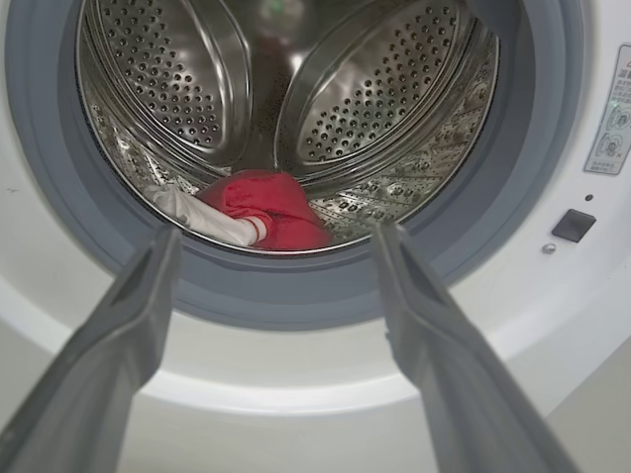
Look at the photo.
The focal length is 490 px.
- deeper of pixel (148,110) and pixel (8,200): pixel (148,110)
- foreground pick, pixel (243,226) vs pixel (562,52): pixel (562,52)
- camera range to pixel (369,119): 699 mm
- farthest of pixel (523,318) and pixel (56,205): pixel (523,318)
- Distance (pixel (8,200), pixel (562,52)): 355 mm
